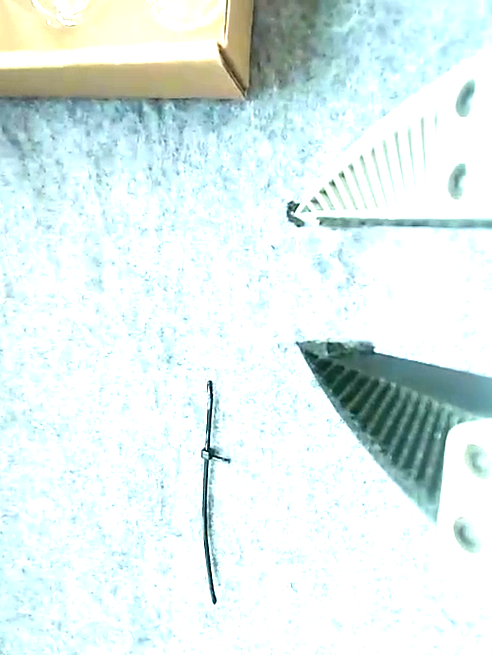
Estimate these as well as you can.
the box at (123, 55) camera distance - 14.6 cm
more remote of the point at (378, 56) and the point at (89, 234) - the point at (89, 234)
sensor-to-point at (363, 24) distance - 16.8 cm
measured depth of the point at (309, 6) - 17.1 cm
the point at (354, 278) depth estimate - 18.5 cm
